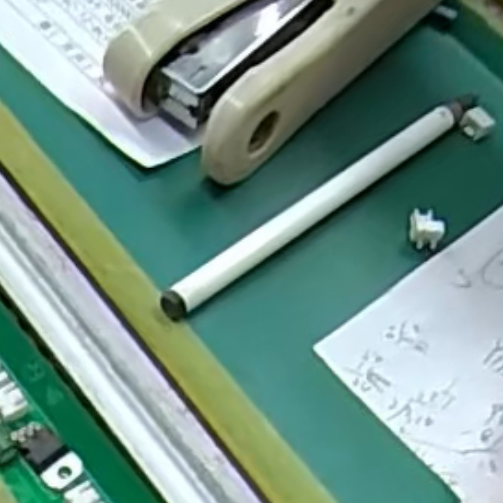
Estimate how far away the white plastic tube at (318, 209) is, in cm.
29.5
